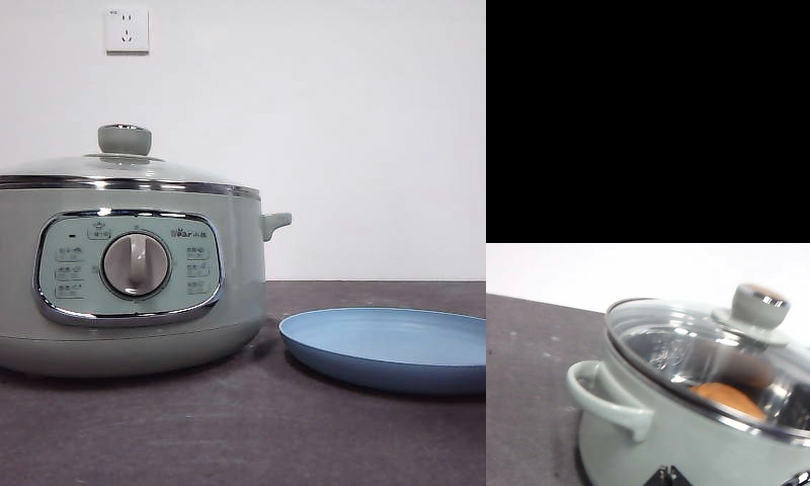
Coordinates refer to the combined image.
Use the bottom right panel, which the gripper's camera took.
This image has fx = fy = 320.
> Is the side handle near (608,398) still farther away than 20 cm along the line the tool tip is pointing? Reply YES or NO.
NO
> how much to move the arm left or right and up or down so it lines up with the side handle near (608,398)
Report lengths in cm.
left 4.1 cm; up 0.1 cm
